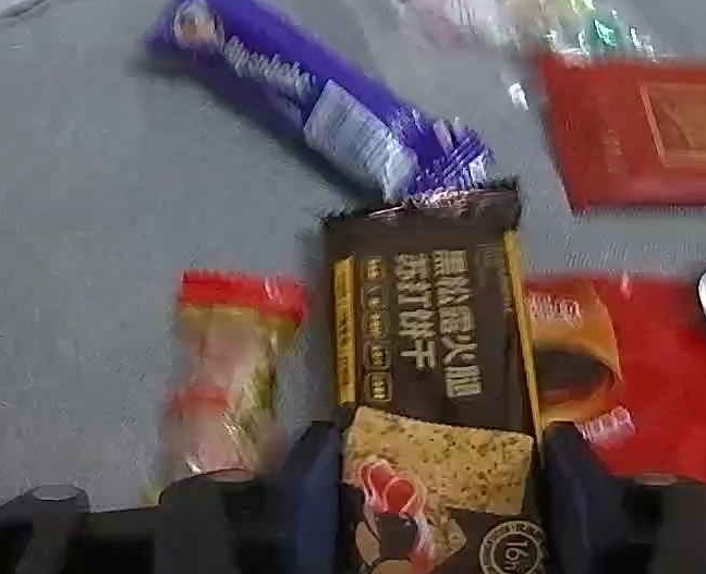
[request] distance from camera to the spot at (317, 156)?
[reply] It's about 22.6 cm away.
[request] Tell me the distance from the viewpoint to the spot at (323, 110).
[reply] Roughly 21.3 cm.
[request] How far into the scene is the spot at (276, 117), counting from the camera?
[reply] 22.7 cm.
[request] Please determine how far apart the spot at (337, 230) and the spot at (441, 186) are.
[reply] Close to 3.9 cm.
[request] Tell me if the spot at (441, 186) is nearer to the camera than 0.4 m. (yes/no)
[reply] Yes.
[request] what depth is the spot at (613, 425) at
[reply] 17.1 cm from the camera.
